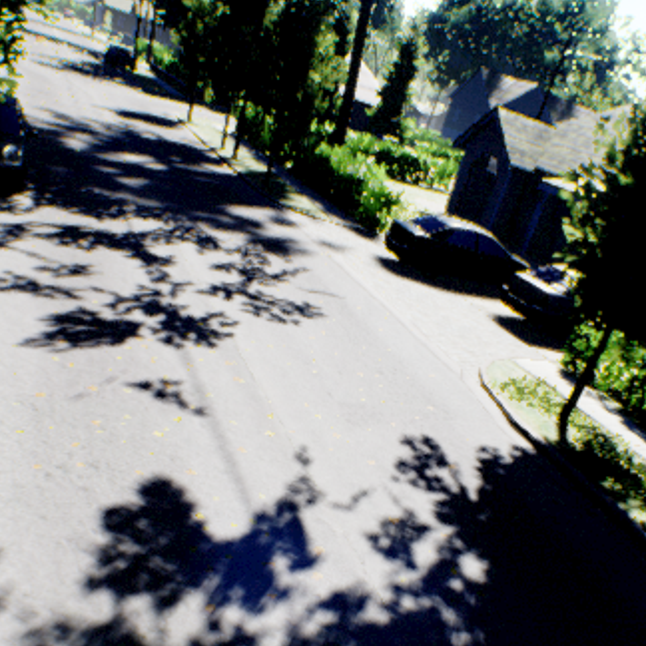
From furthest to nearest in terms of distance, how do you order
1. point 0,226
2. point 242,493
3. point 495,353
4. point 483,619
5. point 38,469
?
point 495,353
point 0,226
point 242,493
point 38,469
point 483,619

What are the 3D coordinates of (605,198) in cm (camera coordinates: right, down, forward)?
(427, -181, 996)

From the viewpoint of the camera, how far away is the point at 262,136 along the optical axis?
34526 mm

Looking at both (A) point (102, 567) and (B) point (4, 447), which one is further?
(B) point (4, 447)

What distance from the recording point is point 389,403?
10065 mm

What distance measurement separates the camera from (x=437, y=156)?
63.0 meters

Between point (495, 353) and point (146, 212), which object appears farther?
point (146, 212)

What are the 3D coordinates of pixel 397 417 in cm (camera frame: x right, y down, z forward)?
(116, 149, 968)

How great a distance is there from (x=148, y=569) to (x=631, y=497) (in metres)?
7.17

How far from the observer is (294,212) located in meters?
22.6

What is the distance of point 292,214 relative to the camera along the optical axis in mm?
22192

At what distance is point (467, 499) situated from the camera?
7935 millimetres

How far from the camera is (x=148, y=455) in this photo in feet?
22.8

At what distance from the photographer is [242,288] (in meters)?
13.4

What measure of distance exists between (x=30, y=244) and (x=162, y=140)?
1781 centimetres

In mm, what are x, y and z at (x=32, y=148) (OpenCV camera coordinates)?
(-8436, -4894, 20109)

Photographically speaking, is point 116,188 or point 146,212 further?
point 116,188

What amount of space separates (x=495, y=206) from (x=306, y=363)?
913 inches

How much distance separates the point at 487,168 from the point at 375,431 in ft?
95.6

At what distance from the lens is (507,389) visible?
11.7 m

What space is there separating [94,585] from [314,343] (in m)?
7.00

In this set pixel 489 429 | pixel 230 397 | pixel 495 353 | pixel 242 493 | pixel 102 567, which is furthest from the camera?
pixel 495 353

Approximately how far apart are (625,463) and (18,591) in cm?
910
